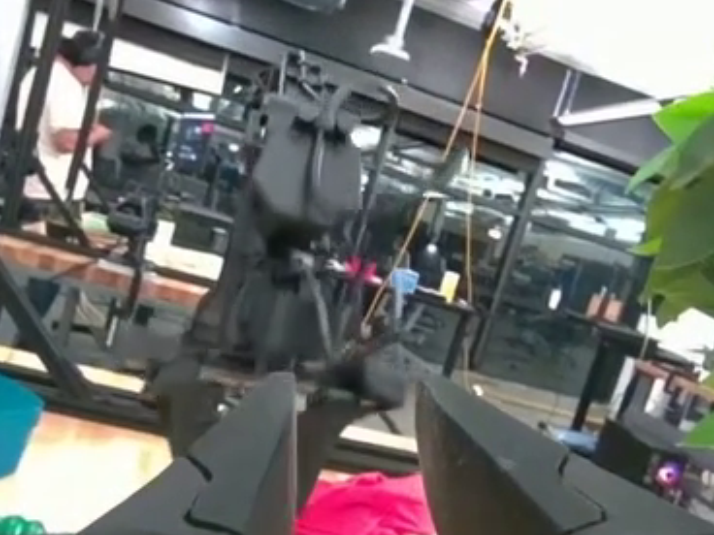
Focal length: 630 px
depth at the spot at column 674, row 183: 21.4 cm
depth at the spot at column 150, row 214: 161.9 cm
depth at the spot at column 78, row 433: 64.8 cm
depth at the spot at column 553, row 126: 475.6 cm
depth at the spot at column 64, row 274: 160.8 cm
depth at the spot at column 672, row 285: 23.9 cm
